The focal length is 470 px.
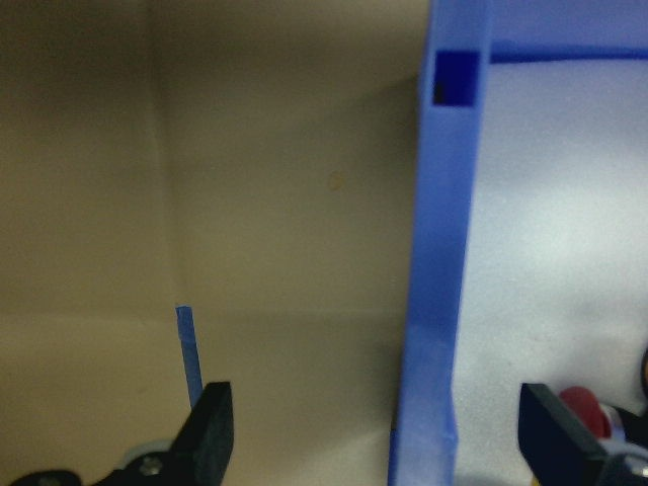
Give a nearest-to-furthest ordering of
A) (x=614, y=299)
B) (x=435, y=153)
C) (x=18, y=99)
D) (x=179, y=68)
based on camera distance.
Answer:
(x=435, y=153) < (x=614, y=299) < (x=179, y=68) < (x=18, y=99)

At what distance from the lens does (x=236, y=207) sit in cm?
25.0

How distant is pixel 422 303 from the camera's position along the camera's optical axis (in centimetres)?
10.5

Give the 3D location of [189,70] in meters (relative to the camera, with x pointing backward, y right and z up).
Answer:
(-0.236, -0.070, 0.087)

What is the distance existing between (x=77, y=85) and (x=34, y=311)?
142mm

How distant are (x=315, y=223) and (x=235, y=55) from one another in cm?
9.2

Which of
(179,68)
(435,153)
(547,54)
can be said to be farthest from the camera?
(179,68)

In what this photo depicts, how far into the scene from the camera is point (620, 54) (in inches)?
7.01

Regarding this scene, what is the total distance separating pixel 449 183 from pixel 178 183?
0.19m

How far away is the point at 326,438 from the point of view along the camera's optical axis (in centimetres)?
27.6

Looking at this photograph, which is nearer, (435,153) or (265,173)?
(435,153)

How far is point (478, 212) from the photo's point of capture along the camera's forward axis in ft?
0.68

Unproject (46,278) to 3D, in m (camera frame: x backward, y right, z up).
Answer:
(-0.284, -0.171, -0.022)

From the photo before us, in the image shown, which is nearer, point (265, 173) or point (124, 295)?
point (265, 173)

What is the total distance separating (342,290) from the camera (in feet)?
0.82

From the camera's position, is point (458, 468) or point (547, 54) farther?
point (458, 468)

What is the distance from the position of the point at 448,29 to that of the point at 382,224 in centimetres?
15.2

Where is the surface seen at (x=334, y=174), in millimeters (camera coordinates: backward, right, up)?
(-236, 3, 35)

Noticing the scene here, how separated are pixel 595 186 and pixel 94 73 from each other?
249 millimetres

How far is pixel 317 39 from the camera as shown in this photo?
222mm

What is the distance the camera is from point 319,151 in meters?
0.23

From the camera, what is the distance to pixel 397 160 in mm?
229

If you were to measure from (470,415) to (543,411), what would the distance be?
11.4cm
